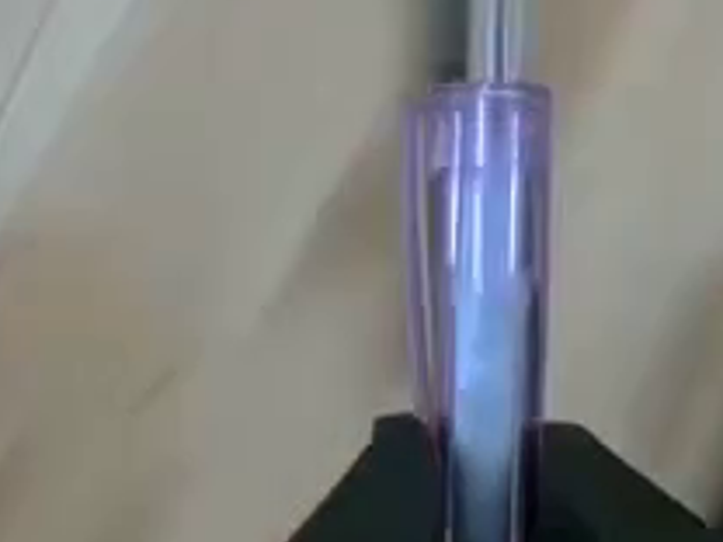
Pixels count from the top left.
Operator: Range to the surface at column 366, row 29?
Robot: ~19.1 cm.
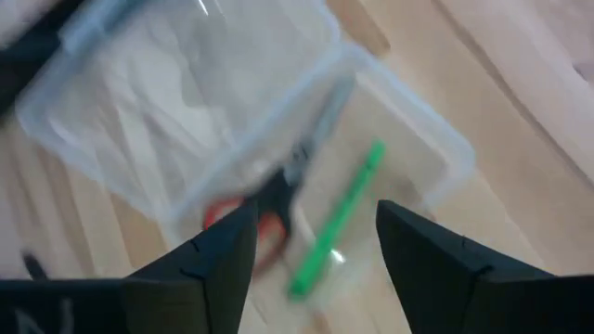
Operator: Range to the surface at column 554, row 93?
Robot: ~20.9 cm.
